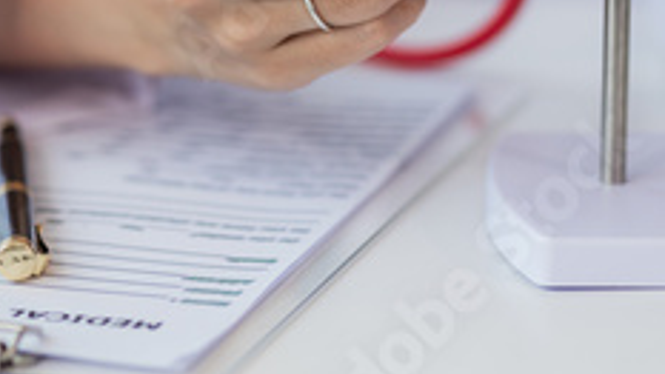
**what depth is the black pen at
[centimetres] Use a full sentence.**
The black pen has a depth from the camera of 64.0 cm.

